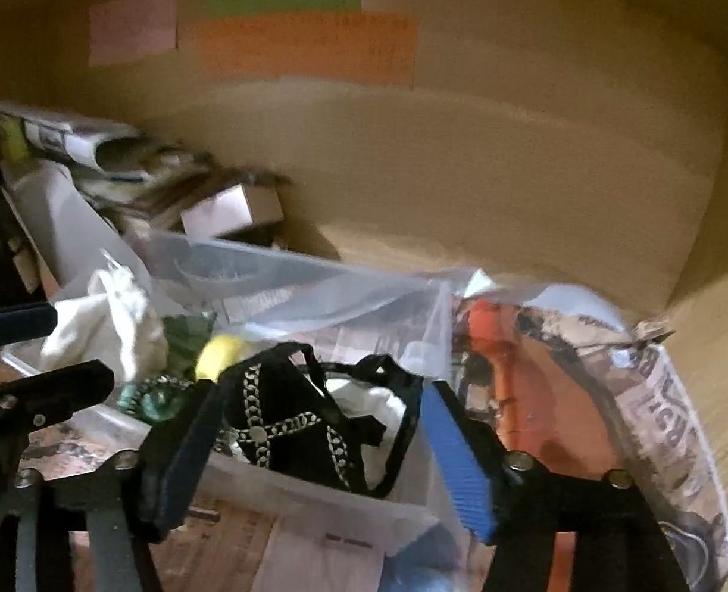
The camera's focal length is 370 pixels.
How far is point [433, 219] from me, looking through this camera (centimeters)? 33.2 centimeters
Check which of point [496, 318] and point [341, 357] is farther from the camera. point [496, 318]
What's the range from the camera to point [474, 552] (centimeters)? 16.9 centimeters
Which has the lower depth value, point [119, 469] or point [254, 420]? point [119, 469]
What distance separates point [433, 219] from point [119, 469] (centimeters)? 31.5 centimeters
Work out how far point [323, 217] is from the camera's viewpoint. Give it in centimeters. 35.6 centimeters
